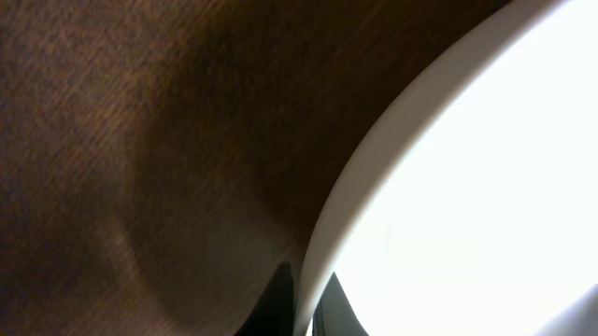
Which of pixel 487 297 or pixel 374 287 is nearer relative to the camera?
pixel 374 287

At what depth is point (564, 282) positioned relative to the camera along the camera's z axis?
133 mm

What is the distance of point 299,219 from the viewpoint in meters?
0.104

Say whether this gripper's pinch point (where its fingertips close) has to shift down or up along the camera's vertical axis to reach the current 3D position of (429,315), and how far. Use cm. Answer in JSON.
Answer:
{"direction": "down", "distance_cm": 2.6}

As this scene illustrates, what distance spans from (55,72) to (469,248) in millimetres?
142

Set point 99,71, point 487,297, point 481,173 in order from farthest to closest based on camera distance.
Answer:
point 487,297, point 481,173, point 99,71

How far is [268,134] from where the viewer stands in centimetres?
9.0

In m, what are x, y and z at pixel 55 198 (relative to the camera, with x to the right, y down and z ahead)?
(-0.072, 0.009, 0.089)

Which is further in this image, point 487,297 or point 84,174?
point 487,297

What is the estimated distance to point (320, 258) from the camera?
75mm

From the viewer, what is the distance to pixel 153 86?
0.265 feet

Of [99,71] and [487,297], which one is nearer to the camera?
[99,71]

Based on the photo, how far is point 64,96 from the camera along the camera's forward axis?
0.079m

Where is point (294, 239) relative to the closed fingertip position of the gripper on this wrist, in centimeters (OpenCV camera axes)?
(0.0, -0.9, 1.2)

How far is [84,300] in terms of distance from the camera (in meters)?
0.105

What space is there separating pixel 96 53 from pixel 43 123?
0.025 metres

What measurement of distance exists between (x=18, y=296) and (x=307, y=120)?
11.3 centimetres

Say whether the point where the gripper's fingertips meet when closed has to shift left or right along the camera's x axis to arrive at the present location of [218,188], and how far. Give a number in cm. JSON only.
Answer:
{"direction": "left", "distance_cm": 2.4}

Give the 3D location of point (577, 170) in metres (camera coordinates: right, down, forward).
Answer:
(0.099, 0.001, 0.105)

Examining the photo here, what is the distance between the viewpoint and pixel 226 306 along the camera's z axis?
0.116 meters

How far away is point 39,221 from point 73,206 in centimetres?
1.2

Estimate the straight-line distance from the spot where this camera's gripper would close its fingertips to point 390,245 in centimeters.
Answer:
3.4

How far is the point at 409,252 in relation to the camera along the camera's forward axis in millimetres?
106

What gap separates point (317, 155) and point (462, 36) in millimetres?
54

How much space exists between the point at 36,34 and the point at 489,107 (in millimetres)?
120

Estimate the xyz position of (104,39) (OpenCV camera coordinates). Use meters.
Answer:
(-0.048, -0.032, 0.075)

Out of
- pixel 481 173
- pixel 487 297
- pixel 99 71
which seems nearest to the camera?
pixel 99 71
